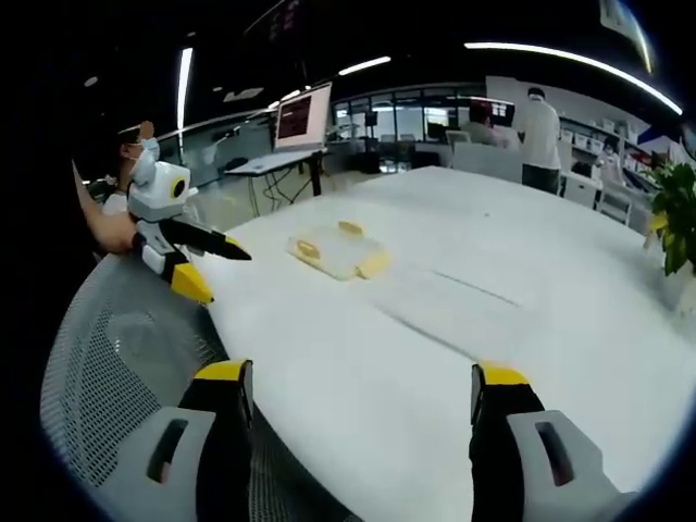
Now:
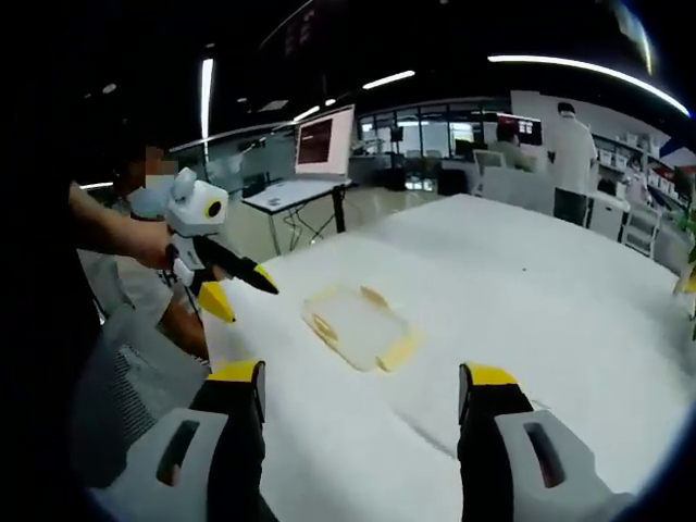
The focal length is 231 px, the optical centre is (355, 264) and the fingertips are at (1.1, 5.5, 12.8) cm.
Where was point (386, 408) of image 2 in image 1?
[366, 303]
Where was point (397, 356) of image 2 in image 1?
[374, 268]
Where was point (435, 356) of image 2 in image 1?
[408, 267]
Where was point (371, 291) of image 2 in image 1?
[348, 224]
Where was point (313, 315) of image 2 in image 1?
[298, 243]
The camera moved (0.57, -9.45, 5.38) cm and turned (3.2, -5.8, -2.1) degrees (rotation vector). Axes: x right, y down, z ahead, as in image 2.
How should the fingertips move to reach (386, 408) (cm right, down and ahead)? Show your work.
Match in image 1: (366, 303)
Lens distortion: too large to triangulate
Depth ≈ 22.0 cm
Right of the camera ≈ 3.4 cm
Down from the camera ≈ 16.0 cm
Offset = (right, down, depth) - fingertips = (3.4, 16.0, 22.0) - (1.1, 5.5, 12.8) = (2.3, 10.5, 9.2) cm
Would closing now pinch that exact spot? no
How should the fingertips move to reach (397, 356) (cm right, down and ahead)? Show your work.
Match in image 1: (374, 268)
Lens distortion: too large to triangulate
Depth ≈ 28.3 cm
Right of the camera ≈ 5.4 cm
Down from the camera ≈ 12.0 cm
Offset = (right, down, depth) - fingertips = (5.4, 12.0, 28.3) - (1.1, 5.5, 12.8) = (4.3, 6.5, 15.5) cm
Would closing now pinch that exact spot? no
